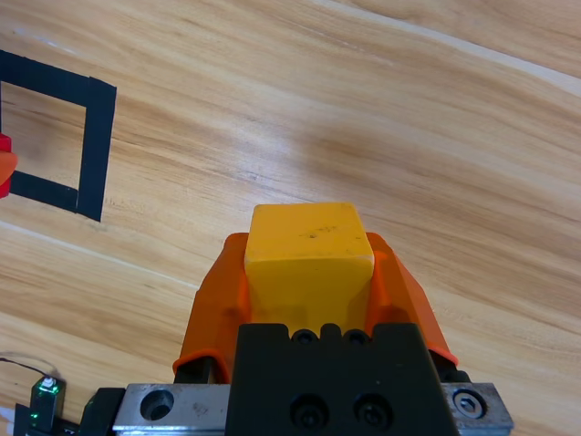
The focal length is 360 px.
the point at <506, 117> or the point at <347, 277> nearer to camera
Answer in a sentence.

For the point at <506, 117> versus the point at <347, 277>, closer to the camera is the point at <347, 277>.

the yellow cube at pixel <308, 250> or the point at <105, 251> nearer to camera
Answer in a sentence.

For the yellow cube at pixel <308, 250> versus the point at <105, 251>, closer to the camera is the yellow cube at pixel <308, 250>.

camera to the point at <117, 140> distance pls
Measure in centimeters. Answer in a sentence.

The distance between the lens and the point at <117, 140> is 25.2 centimetres.

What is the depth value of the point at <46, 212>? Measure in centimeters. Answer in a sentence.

The depth of the point at <46, 212> is 27.7 centimetres.

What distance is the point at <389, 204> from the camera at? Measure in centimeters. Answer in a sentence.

The image puts the point at <389, 204> at a depth of 24.7 centimetres.

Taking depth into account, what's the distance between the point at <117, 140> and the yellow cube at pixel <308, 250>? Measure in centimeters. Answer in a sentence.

Taking depth into account, the point at <117, 140> and the yellow cube at pixel <308, 250> are 19.7 centimetres apart.

